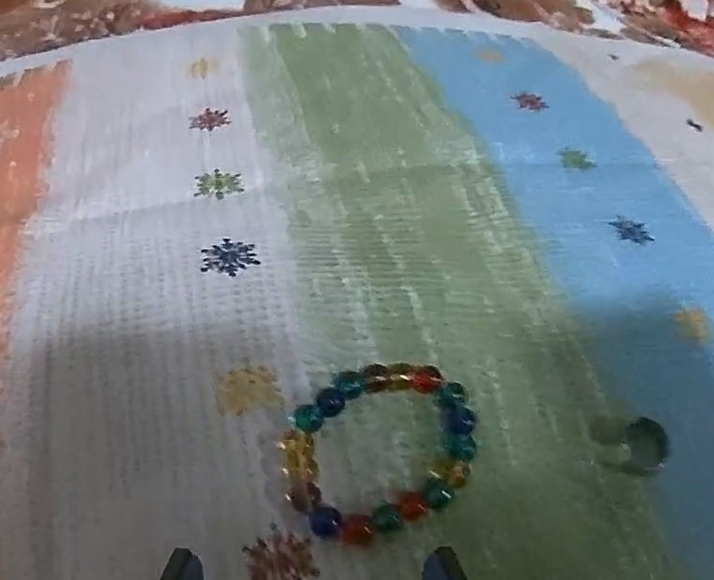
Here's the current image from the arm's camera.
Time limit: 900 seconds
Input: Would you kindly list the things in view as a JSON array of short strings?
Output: ["beaded bracelet", "striped cloth", "dark green round object", "gripper tips"]
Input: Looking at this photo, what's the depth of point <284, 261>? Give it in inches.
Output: 9.1 in.
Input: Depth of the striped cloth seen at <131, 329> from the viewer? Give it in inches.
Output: Its depth is about 8.0 in.
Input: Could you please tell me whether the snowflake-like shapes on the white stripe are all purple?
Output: No, they are in several colours.
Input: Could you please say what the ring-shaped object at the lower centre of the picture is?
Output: It is a bracelet made of colourful, shiny beads.
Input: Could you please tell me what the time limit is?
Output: The time limit is 900 seconds.
